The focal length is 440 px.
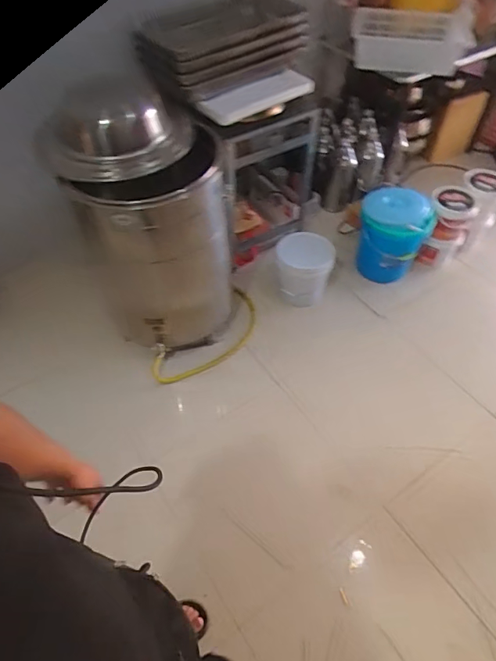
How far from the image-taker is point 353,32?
1.675 metres

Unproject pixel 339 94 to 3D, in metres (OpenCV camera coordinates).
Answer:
(0.419, -1.074, 2.013)

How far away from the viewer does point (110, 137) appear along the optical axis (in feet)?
3.806

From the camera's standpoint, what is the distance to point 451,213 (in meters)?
1.808

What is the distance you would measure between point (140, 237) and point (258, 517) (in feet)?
3.096

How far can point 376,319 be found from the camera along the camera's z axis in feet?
6.205

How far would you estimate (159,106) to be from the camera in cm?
111.7

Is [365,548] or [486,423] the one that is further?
[486,423]

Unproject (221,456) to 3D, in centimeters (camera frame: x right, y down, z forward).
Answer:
(-9.2, 44.3, 155.0)

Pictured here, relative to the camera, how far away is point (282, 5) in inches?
49.08

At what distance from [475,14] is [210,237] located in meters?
1.555

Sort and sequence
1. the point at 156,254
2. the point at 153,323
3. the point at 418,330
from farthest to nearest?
the point at 418,330, the point at 153,323, the point at 156,254

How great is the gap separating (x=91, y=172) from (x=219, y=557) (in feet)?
3.789

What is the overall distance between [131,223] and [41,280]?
19.84 inches

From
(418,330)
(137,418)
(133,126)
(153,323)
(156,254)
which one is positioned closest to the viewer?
(133,126)

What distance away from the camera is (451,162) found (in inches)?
95.00

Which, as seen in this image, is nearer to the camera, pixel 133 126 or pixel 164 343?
pixel 133 126

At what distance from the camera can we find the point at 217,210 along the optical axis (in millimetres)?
1315

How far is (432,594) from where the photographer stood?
1.317 m

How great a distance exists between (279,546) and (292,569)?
7.5 cm

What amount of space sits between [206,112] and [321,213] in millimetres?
943

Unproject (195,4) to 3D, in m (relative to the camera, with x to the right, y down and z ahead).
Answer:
(-0.125, -0.784, 1.061)
